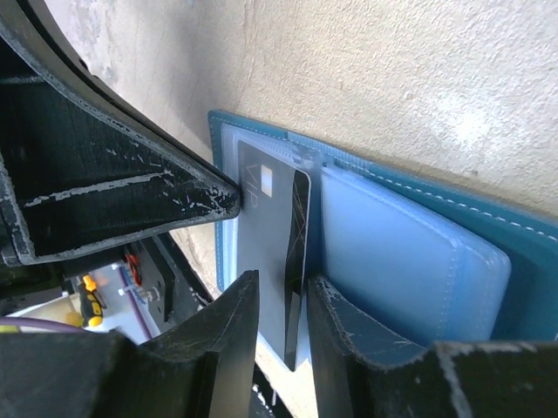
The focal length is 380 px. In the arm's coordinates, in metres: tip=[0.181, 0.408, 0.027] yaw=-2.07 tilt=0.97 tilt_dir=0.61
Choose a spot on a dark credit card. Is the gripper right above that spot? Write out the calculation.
Dark credit card: pixel (275, 185)
Where the gripper would land: (283, 280)
Gap right in the picture ≈ -0.008 m
Gap up in the picture ≈ 0.038 m
Picture right, in the arm's axes = (cos(yaw), sin(yaw)) = (cos(-2.07), sin(-2.07)) = (-0.479, -0.878)
Picture up, in the arm's axes = (-sin(yaw), cos(yaw)) = (0.878, -0.479)
Move = gap right × picture right + gap up × picture up = -0.008 × (-0.479, -0.878) + 0.038 × (0.878, -0.479) = (0.037, -0.011) m
New position = tip + move = (0.181, 0.408) + (0.037, -0.011) = (0.218, 0.397) m
Distance to move = √(0.037² + (-0.011)²) = 0.039 m
Lined up (within 0.02 m)? 0.039 ≥ 0.02, so no
